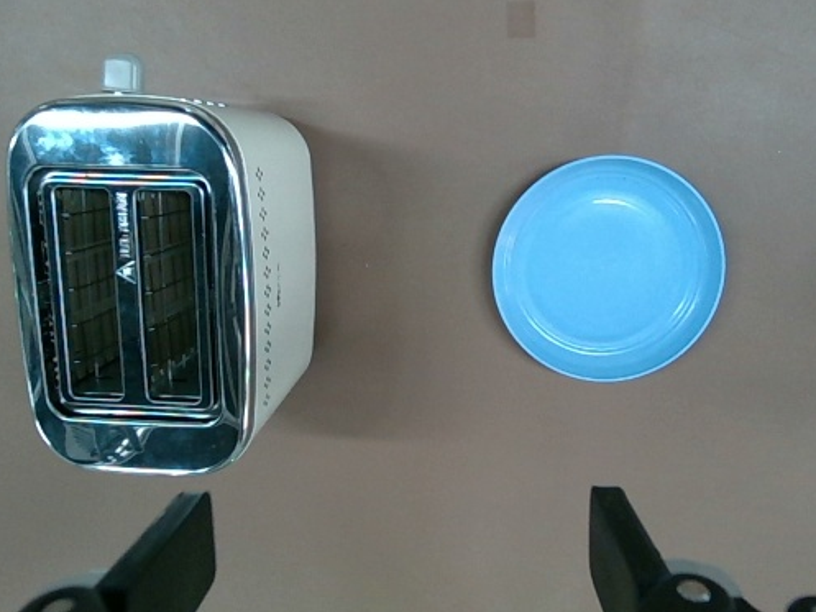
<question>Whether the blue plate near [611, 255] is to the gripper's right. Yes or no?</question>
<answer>yes</answer>
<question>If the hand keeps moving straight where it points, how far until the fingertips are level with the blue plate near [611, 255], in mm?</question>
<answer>399</answer>
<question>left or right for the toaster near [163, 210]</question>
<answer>left</answer>
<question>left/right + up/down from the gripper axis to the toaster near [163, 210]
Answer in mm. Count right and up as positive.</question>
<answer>[-175, 74]</answer>
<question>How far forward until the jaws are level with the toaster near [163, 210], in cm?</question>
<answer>25.5</answer>
